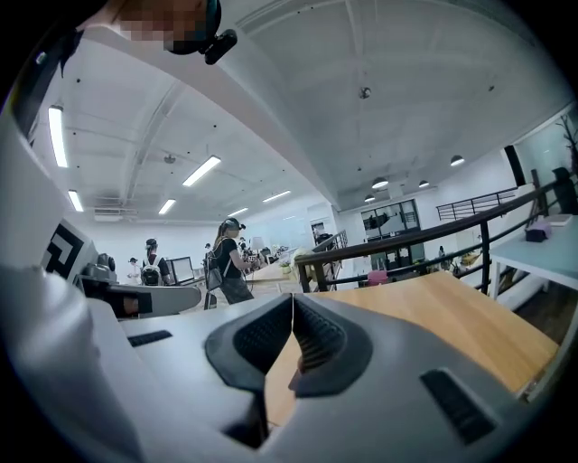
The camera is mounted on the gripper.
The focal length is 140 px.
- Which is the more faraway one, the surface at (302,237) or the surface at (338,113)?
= surface at (302,237)
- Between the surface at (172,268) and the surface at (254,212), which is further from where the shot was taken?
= surface at (254,212)
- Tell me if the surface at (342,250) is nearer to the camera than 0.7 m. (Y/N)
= N.
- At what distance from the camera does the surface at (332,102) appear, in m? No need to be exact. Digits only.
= 2.1
